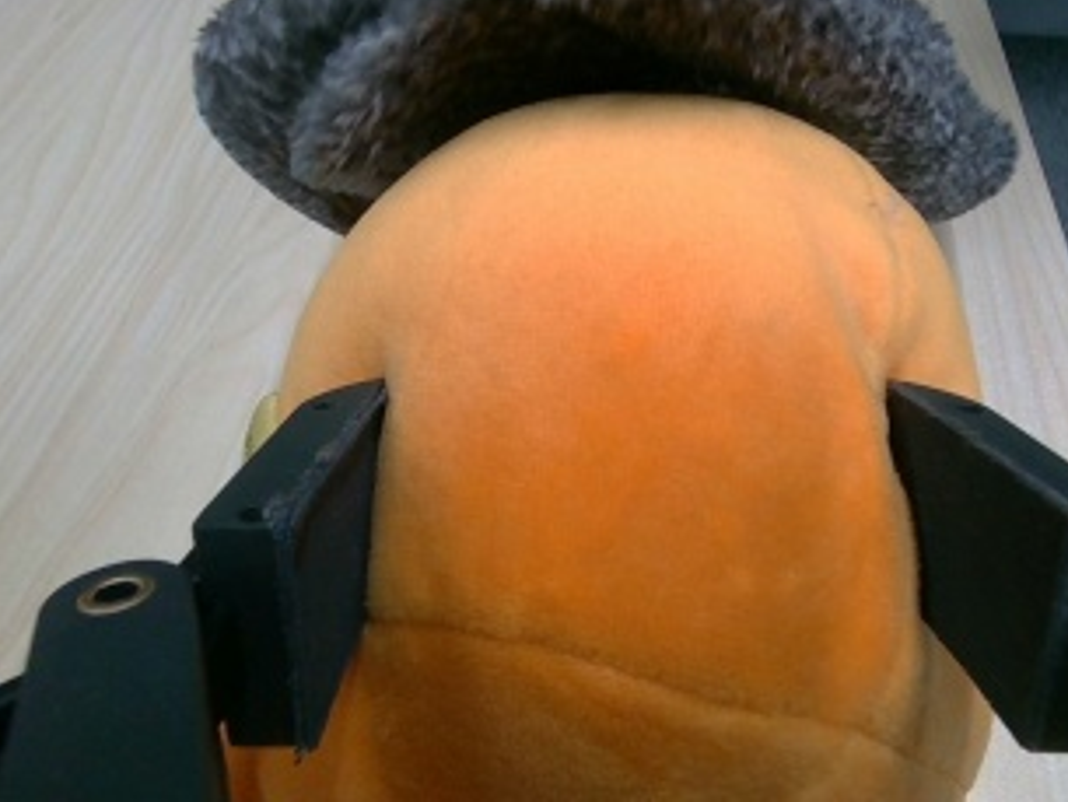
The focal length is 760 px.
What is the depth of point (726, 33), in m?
0.095
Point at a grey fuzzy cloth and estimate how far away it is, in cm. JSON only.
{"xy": [362, 57], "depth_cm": 11.6}
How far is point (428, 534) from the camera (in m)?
0.085
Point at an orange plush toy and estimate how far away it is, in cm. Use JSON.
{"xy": [635, 288], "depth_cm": 8.5}
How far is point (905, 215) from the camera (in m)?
0.104
